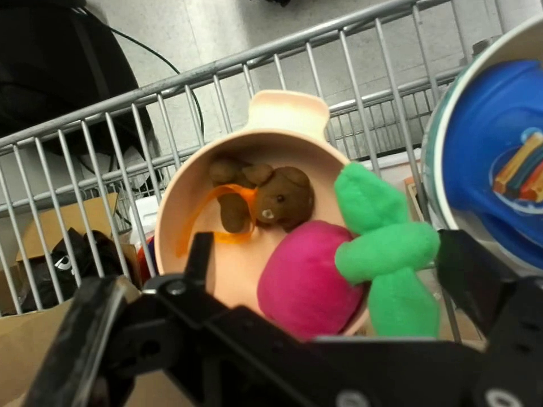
Measure how much further back the little brown bear located at (x=284, y=198) is relative to the spot at pixel (x=104, y=346).
A. 13 centimeters
B. 26 centimeters
A.

Of the two, the spot at pixel (x=59, y=322) and the spot at pixel (x=1, y=151), which one is farther back?
A. the spot at pixel (x=59, y=322)
B. the spot at pixel (x=1, y=151)
B.

Which of the spot at pixel (x=331, y=389) or the spot at pixel (x=30, y=335) is the shorter distance from the camera?
A. the spot at pixel (x=30, y=335)
B. the spot at pixel (x=331, y=389)
B.

